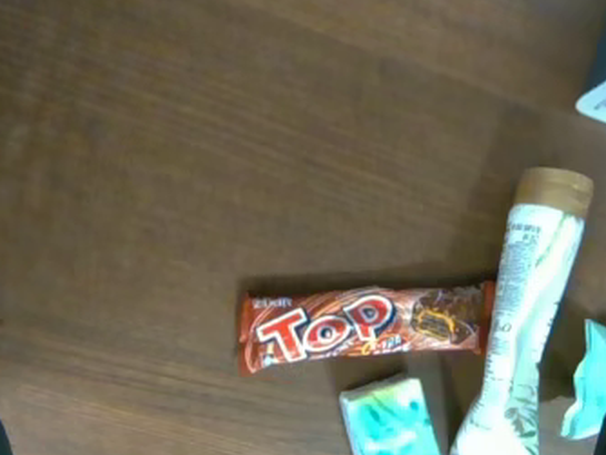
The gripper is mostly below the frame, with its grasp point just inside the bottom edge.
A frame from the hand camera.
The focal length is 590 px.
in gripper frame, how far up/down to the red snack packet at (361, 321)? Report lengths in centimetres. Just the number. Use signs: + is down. 14.7
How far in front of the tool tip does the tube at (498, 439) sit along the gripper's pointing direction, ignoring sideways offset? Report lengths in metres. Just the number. 0.216
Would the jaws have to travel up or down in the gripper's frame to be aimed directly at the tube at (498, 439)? down
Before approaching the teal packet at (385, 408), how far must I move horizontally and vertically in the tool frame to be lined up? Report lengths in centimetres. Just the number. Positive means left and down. [-5.1, 19.8]
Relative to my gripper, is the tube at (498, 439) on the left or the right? right
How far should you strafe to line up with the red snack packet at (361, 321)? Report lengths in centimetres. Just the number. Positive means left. -3.5
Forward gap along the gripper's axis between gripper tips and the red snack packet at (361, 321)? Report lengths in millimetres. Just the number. 257
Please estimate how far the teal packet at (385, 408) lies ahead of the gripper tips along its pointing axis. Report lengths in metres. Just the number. 0.230
